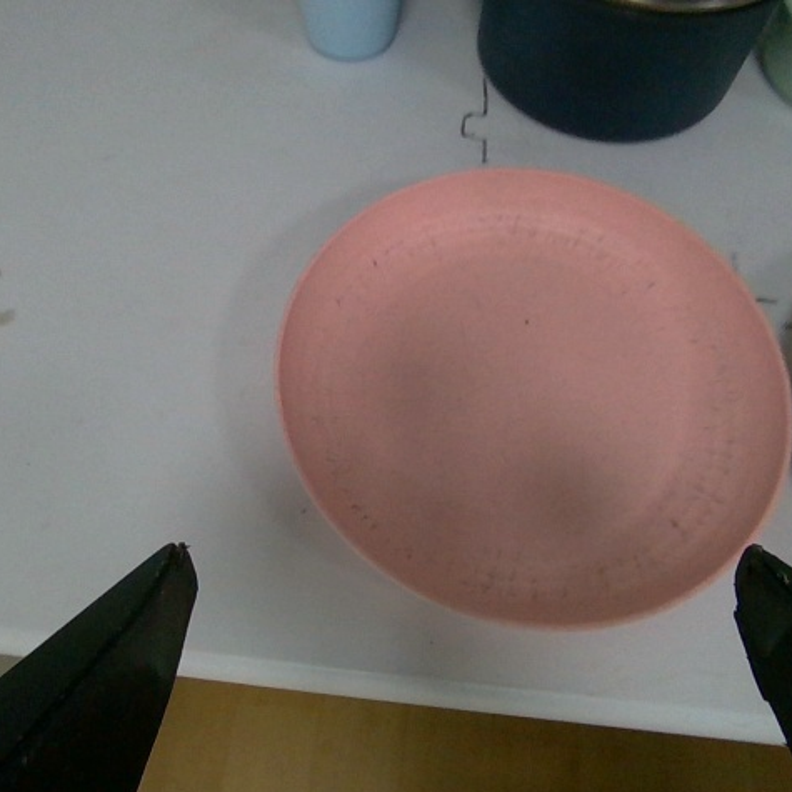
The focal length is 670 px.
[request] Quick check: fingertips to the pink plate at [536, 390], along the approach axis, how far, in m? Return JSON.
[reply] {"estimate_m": 0.205}
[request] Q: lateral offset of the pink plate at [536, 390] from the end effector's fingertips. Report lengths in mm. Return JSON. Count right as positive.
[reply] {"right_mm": 62}
